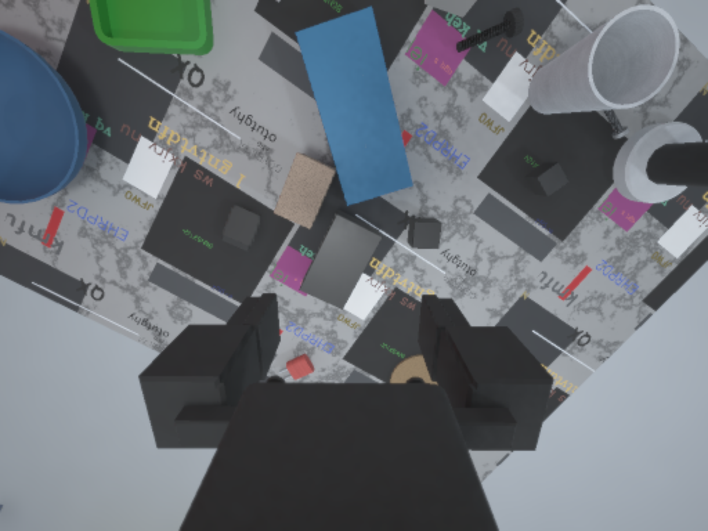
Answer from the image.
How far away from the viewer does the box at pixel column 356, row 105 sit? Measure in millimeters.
In this image, the depth of the box at pixel column 356, row 105 is roughly 330 millimeters.

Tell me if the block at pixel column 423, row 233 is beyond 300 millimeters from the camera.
Yes

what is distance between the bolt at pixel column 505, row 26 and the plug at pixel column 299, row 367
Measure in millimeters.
From the bolt at pixel column 505, row 26 to the plug at pixel column 299, row 367 it is 464 millimeters.

